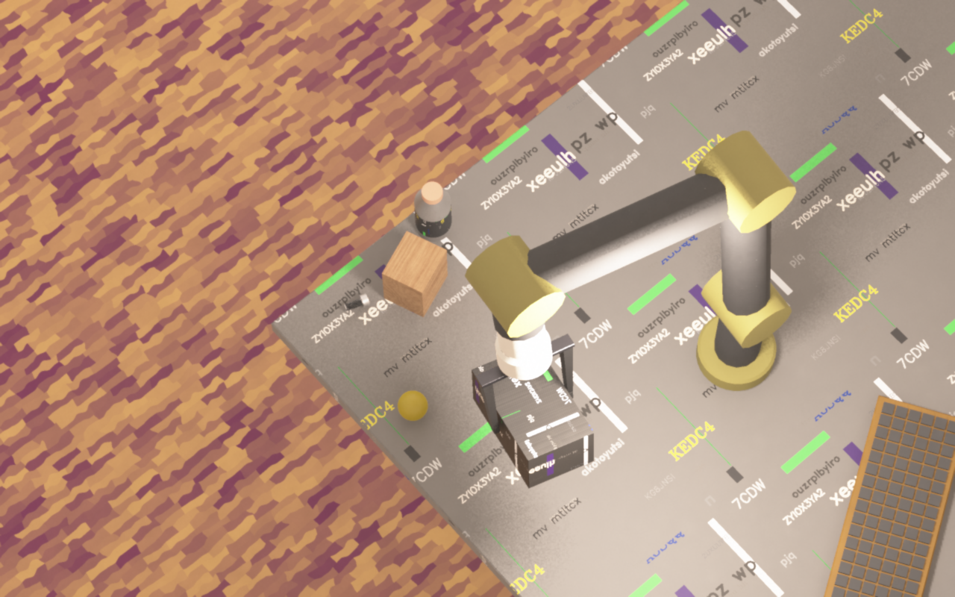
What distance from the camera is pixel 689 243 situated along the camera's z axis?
13.521ft

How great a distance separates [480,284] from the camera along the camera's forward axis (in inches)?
136.03

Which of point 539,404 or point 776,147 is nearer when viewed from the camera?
point 539,404

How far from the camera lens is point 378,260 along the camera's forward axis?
4113 millimetres

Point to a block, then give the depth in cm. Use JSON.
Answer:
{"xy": [415, 274], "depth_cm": 400.6}

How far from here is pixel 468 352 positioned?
13.305 ft

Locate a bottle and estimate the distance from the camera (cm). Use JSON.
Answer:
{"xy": [433, 212], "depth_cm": 404.3}

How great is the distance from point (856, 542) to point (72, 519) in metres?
1.606

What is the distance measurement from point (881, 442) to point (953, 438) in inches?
4.03

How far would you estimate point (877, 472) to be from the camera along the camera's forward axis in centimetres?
396.6

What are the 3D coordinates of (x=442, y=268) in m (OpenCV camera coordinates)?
(-0.051, -0.043, 4.045)

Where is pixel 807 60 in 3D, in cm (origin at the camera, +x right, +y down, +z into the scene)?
(49.5, -35.7, 423.9)

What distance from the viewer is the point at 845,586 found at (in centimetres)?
389.7

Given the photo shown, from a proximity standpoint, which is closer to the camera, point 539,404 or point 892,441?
point 539,404

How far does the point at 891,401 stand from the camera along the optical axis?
4008mm

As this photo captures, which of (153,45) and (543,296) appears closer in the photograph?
(543,296)

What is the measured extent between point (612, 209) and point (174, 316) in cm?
122.3

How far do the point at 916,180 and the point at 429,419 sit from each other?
0.807m

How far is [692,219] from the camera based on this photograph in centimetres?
343.5
